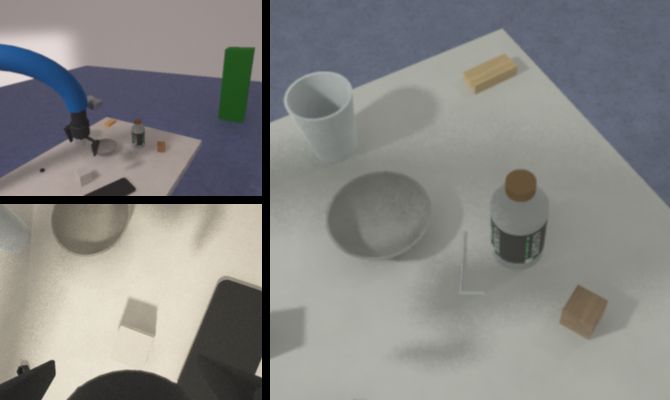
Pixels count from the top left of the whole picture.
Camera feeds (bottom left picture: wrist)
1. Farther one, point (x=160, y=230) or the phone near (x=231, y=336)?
Between point (x=160, y=230) and the phone near (x=231, y=336), the greater distance from the camera belongs to point (x=160, y=230).
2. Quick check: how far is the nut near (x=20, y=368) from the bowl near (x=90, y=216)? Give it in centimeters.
The Euclidean distance from the nut near (x=20, y=368) to the bowl near (x=90, y=216) measures 26.1 cm.
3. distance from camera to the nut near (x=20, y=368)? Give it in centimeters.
The image puts the nut near (x=20, y=368) at a depth of 30.2 cm.
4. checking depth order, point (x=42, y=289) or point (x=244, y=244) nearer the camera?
Of point (x=42, y=289) and point (x=244, y=244), the lower depth value goes to point (x=244, y=244).
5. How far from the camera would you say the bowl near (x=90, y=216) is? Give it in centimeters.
The distance between the lens and the bowl near (x=90, y=216) is 30.7 cm.
